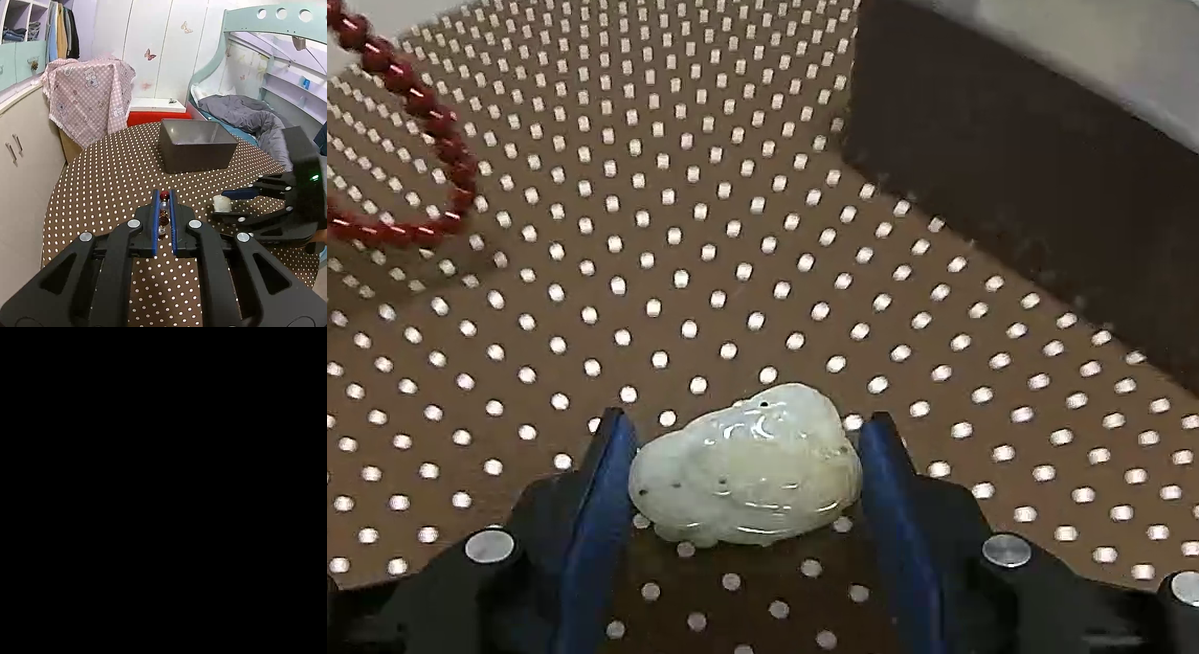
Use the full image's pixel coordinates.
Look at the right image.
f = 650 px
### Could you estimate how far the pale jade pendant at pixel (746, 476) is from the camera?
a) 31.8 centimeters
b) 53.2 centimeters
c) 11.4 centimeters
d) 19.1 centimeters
c)

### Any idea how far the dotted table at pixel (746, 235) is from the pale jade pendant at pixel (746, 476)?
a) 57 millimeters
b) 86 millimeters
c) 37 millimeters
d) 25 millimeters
b)

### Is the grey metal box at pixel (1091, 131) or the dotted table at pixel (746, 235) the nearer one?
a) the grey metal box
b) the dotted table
a)

